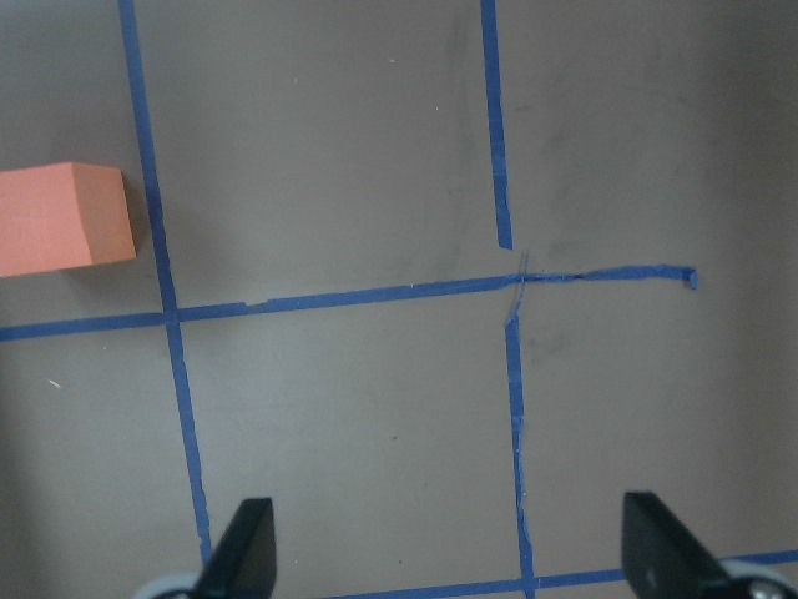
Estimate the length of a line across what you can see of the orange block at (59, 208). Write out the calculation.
Real size ≈ 6.1 cm
Endpoints: (54, 165), (68, 268)
Apparent size = √((68 − 54)² + (268 − 165)²) = 104 px
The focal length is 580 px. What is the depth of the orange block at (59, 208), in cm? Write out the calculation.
Distance from the camera = focal length × real size ÷ apparent size = 580 × 6.1 ÷ 104 = 34.0 cm
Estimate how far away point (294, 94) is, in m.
0.396
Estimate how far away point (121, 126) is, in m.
0.399
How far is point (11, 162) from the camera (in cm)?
40.2
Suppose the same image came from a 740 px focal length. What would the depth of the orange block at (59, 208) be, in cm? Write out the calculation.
Distance from the camera = focal length × real size ÷ apparent size = 740 × 6.1 ÷ 104 = 43.4 cm
